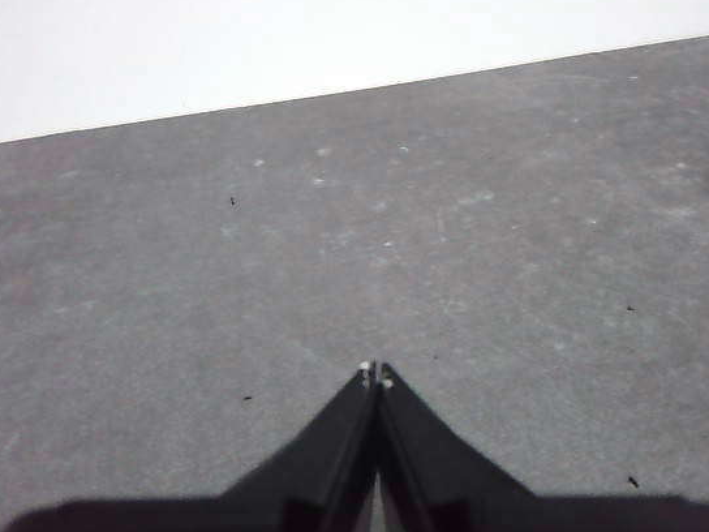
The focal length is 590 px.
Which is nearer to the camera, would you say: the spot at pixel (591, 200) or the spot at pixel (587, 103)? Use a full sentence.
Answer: For the spot at pixel (591, 200) versus the spot at pixel (587, 103), closer to the camera is the spot at pixel (591, 200).
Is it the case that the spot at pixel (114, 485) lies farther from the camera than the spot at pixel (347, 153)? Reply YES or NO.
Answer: NO
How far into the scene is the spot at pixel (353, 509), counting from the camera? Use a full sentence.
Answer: The spot at pixel (353, 509) lies at roughly 100 mm from the camera.
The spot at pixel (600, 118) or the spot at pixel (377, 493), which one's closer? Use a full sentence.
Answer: For the spot at pixel (377, 493) versus the spot at pixel (600, 118), closer to the camera is the spot at pixel (377, 493).
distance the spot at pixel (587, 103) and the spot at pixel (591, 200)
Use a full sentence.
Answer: The spot at pixel (587, 103) and the spot at pixel (591, 200) are 238 mm apart.
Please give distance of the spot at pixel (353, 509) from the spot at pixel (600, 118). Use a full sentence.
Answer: The vector from the spot at pixel (353, 509) to the spot at pixel (600, 118) has a length of 598 mm.
